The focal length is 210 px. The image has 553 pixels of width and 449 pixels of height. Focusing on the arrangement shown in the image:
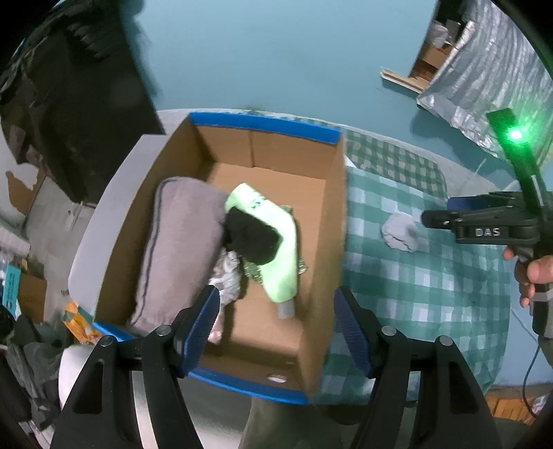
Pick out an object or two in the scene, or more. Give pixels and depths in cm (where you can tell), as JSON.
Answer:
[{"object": "grey folded cloth", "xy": [176, 242], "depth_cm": 21.7}, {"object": "pale crumpled cloth", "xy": [228, 276], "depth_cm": 24.0}, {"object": "white bag", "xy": [68, 368]}]

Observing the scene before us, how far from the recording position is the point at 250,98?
2.512ft

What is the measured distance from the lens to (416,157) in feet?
2.61

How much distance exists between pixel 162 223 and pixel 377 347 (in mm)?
248

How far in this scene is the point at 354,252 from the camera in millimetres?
296

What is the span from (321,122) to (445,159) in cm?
67.0

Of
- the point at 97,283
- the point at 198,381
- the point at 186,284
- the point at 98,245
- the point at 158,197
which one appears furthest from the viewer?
the point at 198,381

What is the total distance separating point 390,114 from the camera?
678 millimetres

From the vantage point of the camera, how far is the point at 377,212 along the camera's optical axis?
32.5cm

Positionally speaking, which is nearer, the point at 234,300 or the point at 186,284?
the point at 186,284

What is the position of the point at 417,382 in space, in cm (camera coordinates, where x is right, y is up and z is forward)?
(22.6, -23.8, 21.4)

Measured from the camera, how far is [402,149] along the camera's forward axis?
800mm

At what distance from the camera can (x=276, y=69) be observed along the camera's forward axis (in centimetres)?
61.4

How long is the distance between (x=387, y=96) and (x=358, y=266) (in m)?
0.73

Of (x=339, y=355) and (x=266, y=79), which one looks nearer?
(x=339, y=355)

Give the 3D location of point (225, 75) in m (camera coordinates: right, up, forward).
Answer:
(-0.196, 0.626, 0.658)

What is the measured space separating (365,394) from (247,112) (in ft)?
3.30

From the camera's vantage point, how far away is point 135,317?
0.615 ft
